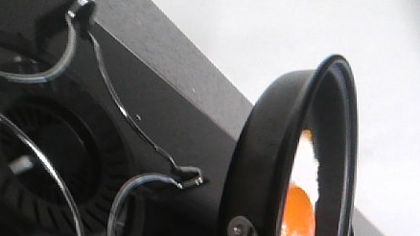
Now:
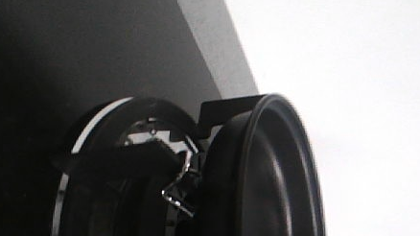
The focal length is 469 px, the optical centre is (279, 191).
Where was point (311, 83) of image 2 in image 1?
out of view
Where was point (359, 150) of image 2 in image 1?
[285, 35]
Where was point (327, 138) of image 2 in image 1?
[248, 34]
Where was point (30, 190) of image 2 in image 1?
out of view
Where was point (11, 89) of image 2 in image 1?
out of view
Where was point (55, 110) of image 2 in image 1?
out of view
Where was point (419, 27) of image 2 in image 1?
out of view
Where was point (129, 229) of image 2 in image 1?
out of view
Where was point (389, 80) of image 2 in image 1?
out of view
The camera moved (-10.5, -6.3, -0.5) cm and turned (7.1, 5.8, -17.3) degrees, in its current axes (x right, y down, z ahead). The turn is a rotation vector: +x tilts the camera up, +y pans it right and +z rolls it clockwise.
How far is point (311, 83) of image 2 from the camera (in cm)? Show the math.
Same point in image 1: out of view, so can't triangulate
Depth ≈ 51.4 cm
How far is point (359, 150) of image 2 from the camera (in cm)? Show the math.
Same point in image 1: (285, 35)
Lens distortion: small
Without the rotation = (285, 35) rotated by (-7.1, -5.8, 17.3) degrees = (275, 98)
Parallax in x = 275 - 359 = -84 px
Pixels from centre = 275 - 279 = -4 px
Depth = (focal length · move right - pixels from centre · move ahead) / parallax = (469 · (-10.5) - (-4) · (-0.5)) / (-84) = (-4924.5 - 2) / (-84) = -4926.5 / (-84) = 58.6 cm
